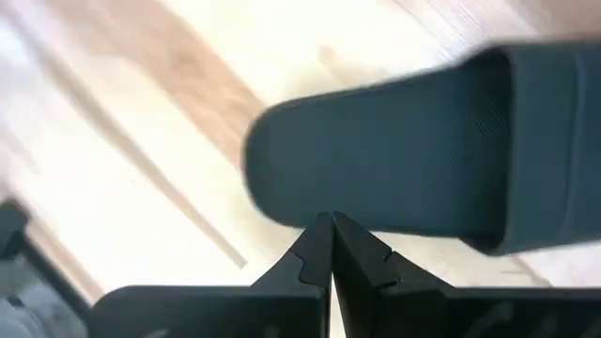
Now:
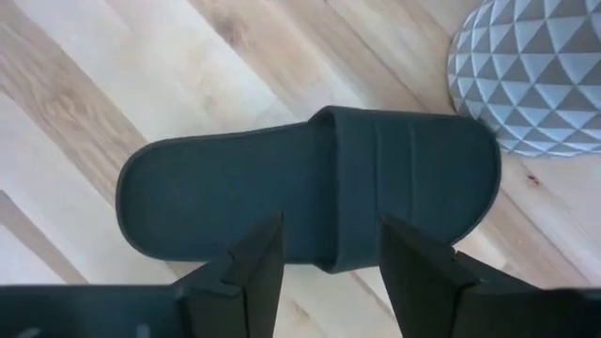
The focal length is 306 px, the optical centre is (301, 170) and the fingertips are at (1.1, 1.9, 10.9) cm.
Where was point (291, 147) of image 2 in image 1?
[437, 100]
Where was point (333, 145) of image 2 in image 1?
[508, 93]
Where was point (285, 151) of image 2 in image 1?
[428, 106]
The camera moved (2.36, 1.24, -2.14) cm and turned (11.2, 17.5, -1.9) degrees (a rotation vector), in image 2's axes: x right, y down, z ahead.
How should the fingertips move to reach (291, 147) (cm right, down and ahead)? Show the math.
Same point in image 1: (437, 100)
Lens distortion: small
With the camera's turn undone = (437, 100) rotated by (-11.2, -17.5, 1.9) degrees = (335, 167)
Shift in x = 335 − 291 = 44 px
Pixels from centre = 335 − 301 = 34 px
Depth = (focal length × move right − pixels from centre × move ahead) ÷ shift = (306 × 2.36 − 34 × (-2.14)) ÷ 44 = (722.16 − (-72.76)) ÷ 44 = 794.92 ÷ 44 = 18.1 cm
Right of the camera = (x − centre x) × depth ÷ focal length = (291 − 301) × 18.1 ÷ 306 = -0.6 cm
Down from the camera = (y − centre y) × depth ÷ focal length = (147 − 170) × 18.1 ÷ 306 = -1.4 cm
From the fingertips = (right, down, depth) − fingertips = (-0.6, -1.4, 18.1) − (1.1, 1.9, 10.9) = (-1.7, -3.3, 7.2) cm
Is that point where the fingertips would close? no
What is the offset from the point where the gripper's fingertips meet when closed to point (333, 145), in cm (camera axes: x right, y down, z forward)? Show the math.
Same point in image 1: (508, 93)
Lens distortion: small
With the camera's turn undone = (508, 93) rotated by (-11.2, -17.5, 1.9) degrees = (390, 165)
Shift in x = 390 − 333 = 57 px
Pixels from centre = 390 − 301 = 89 px
Depth = (focal length × move right − pixels from centre × move ahead) ÷ shift = (306 × 2.36 − 89 × (-2.14)) ÷ 57 = (722.16 − (-190.46)) ÷ 57 = 912.62 ÷ 57 = 16.0 cm
Right of the camera = (x − centre x) × depth ÷ focal length = (333 − 301) × 16.0 ÷ 306 = 1.7 cm
Down from the camera = (y − centre y) × depth ÷ focal length = (145 − 170) × 16.0 ÷ 306 = -1.3 cm
From the fingertips = (right, down, depth) − fingertips = (1.7, -1.3, 16.0) − (1.1, 1.9, 10.9) = (0.6, -3.2, 5.1) cm
Is that point where the fingertips would close? no
